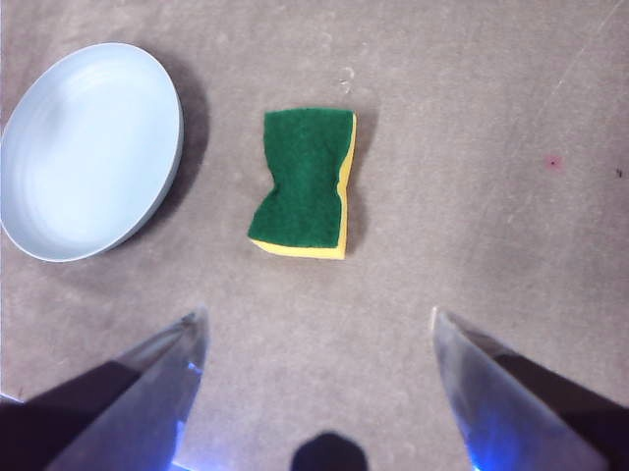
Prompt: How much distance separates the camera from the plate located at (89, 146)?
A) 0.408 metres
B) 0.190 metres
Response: A

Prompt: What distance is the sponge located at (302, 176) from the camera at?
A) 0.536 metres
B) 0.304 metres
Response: B

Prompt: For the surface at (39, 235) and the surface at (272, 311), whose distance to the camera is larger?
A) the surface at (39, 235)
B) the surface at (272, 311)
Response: A

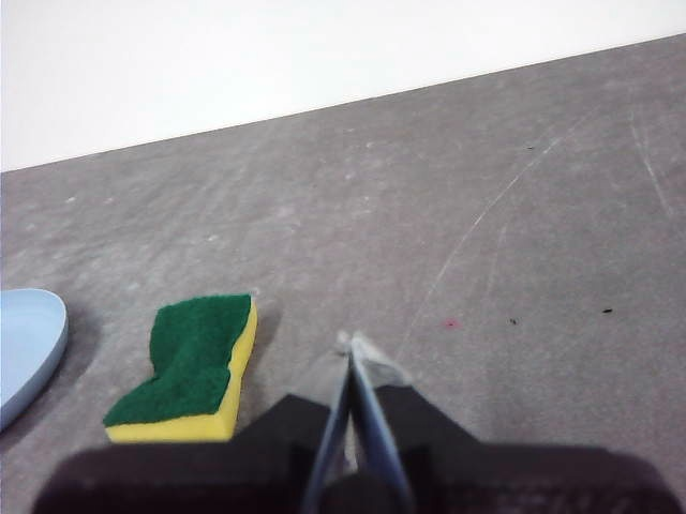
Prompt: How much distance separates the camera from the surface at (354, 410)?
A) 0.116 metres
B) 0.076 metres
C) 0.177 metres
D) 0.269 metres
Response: A

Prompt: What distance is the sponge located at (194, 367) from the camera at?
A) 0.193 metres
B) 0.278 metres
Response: B

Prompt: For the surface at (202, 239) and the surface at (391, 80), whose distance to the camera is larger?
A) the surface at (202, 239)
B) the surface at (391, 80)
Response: B

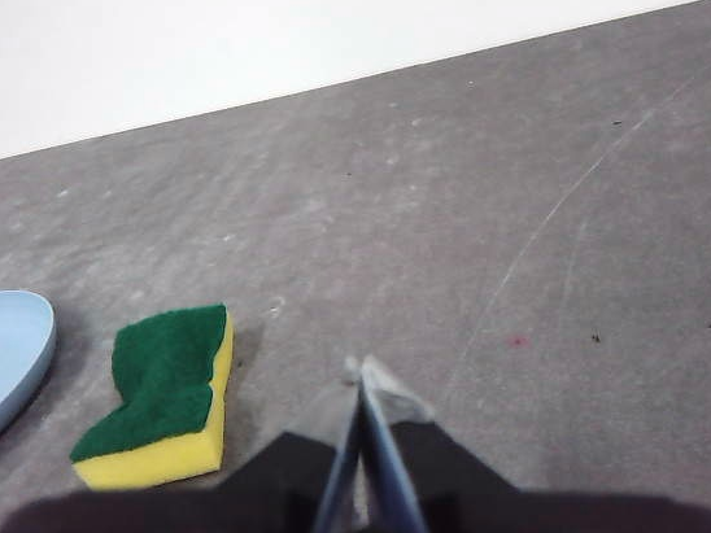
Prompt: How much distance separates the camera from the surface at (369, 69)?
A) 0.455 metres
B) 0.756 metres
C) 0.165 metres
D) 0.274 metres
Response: B

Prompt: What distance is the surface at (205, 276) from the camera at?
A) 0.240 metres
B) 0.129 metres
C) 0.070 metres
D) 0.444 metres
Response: D

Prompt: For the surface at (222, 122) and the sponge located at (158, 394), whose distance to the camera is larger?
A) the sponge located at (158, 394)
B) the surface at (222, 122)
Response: B

